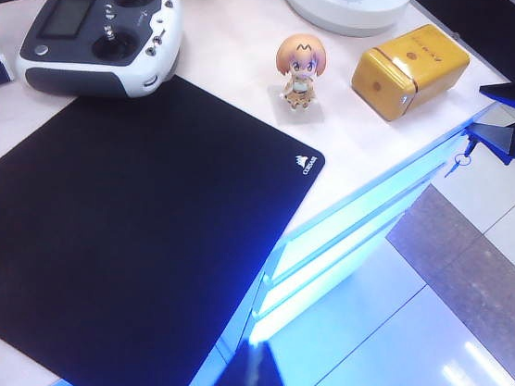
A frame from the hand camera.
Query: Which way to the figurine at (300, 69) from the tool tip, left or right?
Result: Right
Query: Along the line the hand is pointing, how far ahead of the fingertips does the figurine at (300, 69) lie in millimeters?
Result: 399 mm
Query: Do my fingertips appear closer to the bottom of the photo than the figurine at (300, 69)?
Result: Yes
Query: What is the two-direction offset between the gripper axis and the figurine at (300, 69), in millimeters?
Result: 10 mm right; 39 mm down
